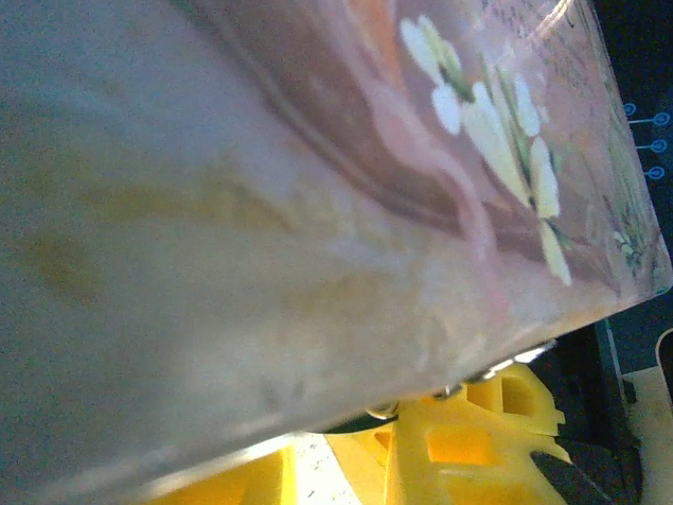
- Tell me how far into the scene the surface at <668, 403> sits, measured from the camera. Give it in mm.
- 130mm
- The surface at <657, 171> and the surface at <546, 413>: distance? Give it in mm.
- 614mm
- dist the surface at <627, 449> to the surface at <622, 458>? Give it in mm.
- 6mm
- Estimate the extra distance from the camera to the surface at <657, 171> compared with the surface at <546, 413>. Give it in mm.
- 449mm
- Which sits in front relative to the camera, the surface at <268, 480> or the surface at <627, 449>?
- the surface at <268, 480>
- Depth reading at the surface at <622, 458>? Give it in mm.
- 125mm
